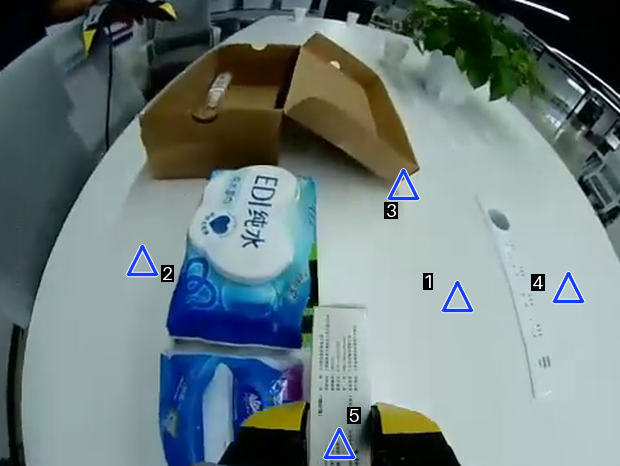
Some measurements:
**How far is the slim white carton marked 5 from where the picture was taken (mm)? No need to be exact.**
84 mm.

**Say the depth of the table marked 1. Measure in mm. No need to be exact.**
242 mm.

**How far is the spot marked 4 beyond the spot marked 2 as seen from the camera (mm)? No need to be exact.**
51 mm.

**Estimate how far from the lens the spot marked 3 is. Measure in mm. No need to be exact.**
332 mm.

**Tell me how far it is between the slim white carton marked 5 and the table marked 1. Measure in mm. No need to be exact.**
213 mm.

